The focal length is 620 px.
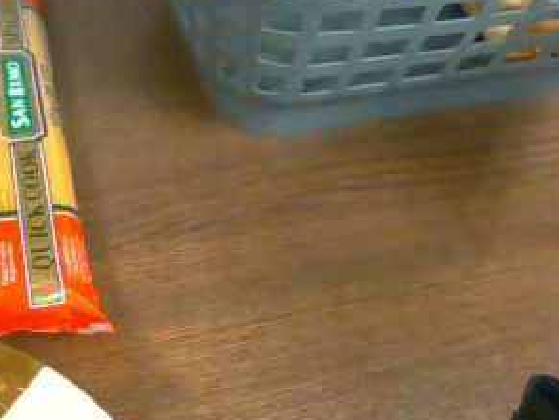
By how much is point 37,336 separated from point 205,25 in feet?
0.64

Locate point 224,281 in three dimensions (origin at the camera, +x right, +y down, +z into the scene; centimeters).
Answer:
(-3.0, 3.8, 32.9)

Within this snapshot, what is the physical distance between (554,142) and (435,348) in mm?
197

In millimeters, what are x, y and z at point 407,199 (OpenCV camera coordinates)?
(76, -7, 390)

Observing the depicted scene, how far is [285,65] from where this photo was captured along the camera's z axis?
1.134ft

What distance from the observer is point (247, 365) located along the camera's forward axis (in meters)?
0.30

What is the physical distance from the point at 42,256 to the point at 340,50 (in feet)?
0.65

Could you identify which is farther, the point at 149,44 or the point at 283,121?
the point at 149,44

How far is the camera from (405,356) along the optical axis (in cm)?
32.3

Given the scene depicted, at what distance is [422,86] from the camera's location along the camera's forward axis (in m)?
0.41

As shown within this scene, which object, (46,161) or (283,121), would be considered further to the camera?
(283,121)

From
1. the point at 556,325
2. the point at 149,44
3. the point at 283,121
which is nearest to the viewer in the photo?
the point at 556,325

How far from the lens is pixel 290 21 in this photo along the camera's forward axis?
13.13 inches

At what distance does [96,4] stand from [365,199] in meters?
0.26

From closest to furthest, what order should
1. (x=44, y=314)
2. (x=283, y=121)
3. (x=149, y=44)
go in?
(x=44, y=314) < (x=283, y=121) < (x=149, y=44)

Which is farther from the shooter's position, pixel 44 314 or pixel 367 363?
pixel 367 363

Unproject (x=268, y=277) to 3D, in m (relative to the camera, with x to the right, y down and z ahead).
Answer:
(-0.007, 0.036, 0.335)

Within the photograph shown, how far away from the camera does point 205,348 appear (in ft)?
1.00

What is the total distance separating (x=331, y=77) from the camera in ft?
1.23

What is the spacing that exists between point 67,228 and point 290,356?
0.13 metres

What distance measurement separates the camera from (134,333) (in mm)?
301

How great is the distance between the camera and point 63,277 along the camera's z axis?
28.1 cm

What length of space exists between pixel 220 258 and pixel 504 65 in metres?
0.23
